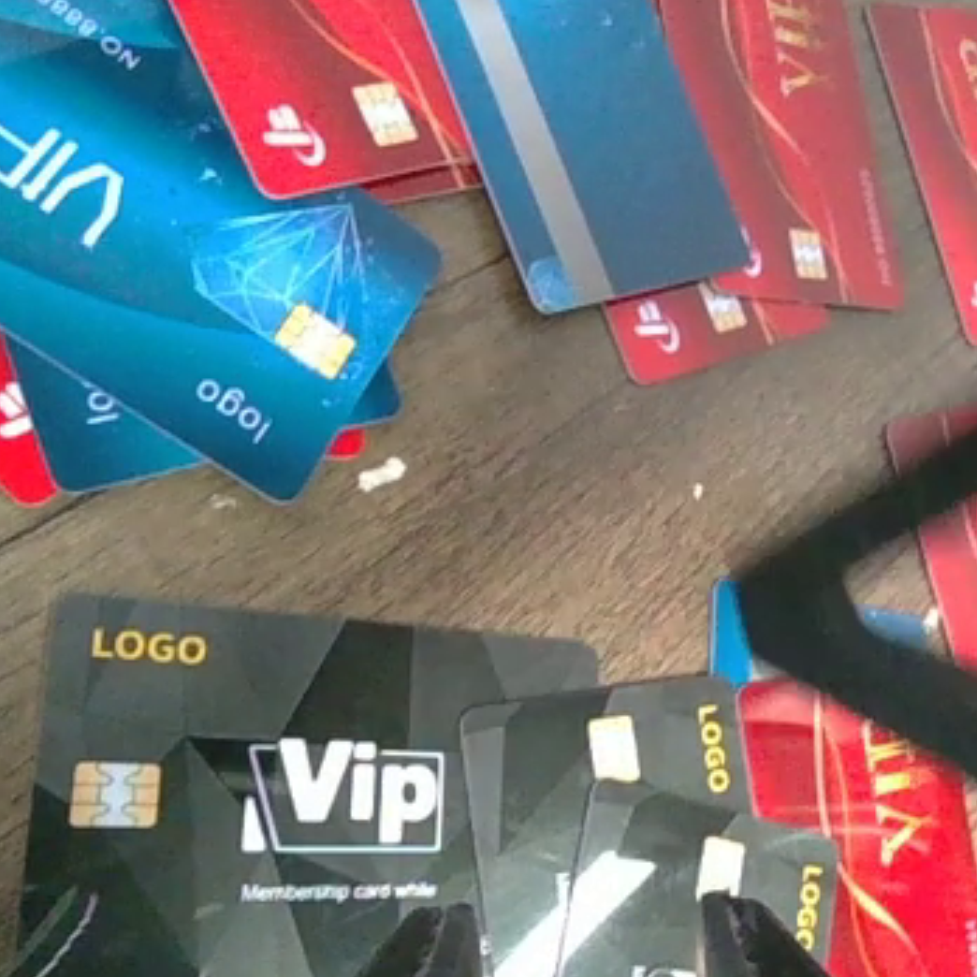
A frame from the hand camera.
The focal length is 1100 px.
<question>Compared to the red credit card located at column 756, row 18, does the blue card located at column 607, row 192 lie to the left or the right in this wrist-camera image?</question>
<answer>left</answer>
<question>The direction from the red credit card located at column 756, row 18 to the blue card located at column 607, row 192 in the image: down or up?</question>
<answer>down</answer>
